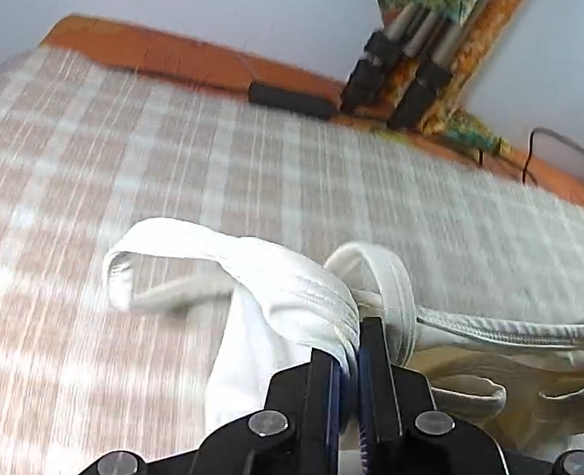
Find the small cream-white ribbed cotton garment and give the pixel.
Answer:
(288, 318)

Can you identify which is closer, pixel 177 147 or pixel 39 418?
pixel 39 418

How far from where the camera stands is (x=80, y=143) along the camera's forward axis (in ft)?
0.85

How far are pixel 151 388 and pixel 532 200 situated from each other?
0.39 metres

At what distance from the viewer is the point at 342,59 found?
1.368ft

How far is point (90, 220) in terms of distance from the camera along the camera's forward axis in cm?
22.9

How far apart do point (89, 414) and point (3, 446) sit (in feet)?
0.13

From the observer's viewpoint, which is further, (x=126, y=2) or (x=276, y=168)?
(x=126, y=2)

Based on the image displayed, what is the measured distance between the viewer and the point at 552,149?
0.51 m

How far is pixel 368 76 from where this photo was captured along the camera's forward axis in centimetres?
36.8

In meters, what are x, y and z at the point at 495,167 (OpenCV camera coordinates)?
(0.201, -0.068, 0.441)

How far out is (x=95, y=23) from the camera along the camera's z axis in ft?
1.17

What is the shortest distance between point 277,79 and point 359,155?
0.10 meters

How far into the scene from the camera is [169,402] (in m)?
0.18

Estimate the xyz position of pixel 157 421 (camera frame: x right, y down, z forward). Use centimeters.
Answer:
(-5.5, 7.5, 17.9)

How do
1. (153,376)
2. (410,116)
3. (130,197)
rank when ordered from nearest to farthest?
1. (153,376)
2. (130,197)
3. (410,116)

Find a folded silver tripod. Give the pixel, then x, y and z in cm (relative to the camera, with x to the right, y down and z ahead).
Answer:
(449, 42), at (12.6, -15.6, 34.9)

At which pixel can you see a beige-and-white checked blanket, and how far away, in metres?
(100, 208), 0.235 metres

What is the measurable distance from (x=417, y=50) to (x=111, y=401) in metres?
0.34

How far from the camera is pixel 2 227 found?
20.7 cm
